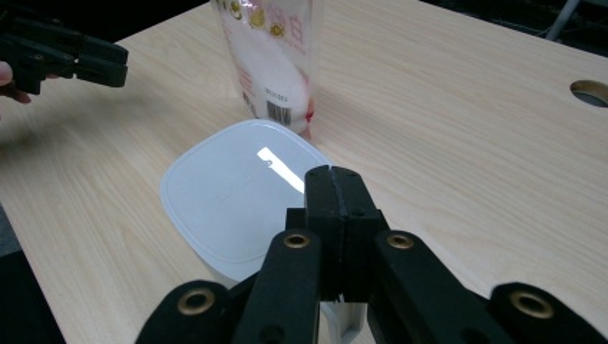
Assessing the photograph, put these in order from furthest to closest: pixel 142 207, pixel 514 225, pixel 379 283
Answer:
pixel 142 207 → pixel 514 225 → pixel 379 283

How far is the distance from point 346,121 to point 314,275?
0.941 ft

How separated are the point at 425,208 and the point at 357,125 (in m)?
0.113

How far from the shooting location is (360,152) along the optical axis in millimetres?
306

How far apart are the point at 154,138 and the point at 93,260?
136mm

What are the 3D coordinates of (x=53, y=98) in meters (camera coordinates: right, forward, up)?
(-0.311, 0.385, 0.091)

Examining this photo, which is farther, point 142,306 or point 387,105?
point 387,105

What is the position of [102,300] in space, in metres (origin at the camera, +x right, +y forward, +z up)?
(-0.149, 0.229, -0.096)

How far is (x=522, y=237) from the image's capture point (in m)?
0.244

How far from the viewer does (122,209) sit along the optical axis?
0.911 feet

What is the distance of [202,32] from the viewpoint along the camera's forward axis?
1.540 ft

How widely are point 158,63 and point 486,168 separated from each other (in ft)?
1.368

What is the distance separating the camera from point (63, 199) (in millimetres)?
288

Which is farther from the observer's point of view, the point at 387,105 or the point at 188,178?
the point at 387,105

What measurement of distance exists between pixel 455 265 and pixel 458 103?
192 millimetres

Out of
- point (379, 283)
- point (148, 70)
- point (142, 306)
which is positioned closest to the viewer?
point (379, 283)

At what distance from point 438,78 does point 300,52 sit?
21.3cm

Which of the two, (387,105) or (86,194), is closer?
(86,194)

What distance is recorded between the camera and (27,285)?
306 millimetres

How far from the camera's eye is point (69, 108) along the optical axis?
1.219 ft

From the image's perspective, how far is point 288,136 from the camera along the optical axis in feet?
0.534

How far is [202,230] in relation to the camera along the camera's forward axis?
116 mm

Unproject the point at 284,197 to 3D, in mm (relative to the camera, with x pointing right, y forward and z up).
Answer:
(-8, 133, -11)
